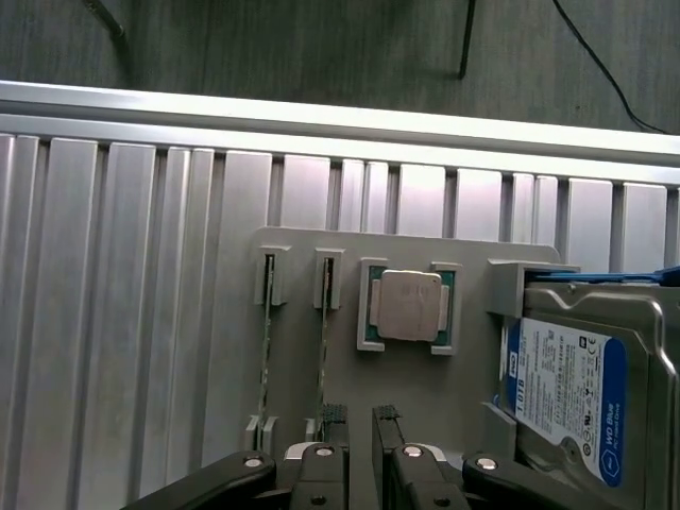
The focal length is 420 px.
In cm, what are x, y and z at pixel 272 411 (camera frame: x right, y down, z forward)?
(-4.3, 9.9, 27.2)

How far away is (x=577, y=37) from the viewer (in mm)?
1200

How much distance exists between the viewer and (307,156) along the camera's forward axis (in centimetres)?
28.8

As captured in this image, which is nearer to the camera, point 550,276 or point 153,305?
point 550,276

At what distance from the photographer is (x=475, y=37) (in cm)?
118.2

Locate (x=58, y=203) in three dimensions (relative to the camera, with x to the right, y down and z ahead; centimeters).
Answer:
(-19.0, -3.8, 28.0)

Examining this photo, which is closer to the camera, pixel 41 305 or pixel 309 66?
pixel 41 305

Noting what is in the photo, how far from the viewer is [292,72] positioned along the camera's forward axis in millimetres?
1144

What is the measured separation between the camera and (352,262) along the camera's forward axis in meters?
0.278

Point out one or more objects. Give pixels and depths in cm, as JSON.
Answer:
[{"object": "processor chip", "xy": [409, 306], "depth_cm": 26.3}, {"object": "hard drive", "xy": [574, 393], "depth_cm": 19.1}, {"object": "ram", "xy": [324, 340], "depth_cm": 25.1}, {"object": "ribbed metal table", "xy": [128, 318], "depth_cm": 27.9}, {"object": "grey holder tray", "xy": [478, 272], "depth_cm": 28.1}]

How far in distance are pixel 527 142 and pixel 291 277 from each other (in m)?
0.190

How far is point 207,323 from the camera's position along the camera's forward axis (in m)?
0.281

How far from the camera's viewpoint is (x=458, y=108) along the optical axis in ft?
3.826

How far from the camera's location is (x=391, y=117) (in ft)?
0.954

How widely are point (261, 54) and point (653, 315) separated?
3.931ft

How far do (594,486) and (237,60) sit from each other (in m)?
1.222

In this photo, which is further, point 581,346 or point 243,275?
point 243,275

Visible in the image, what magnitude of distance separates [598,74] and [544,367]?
131.3 cm
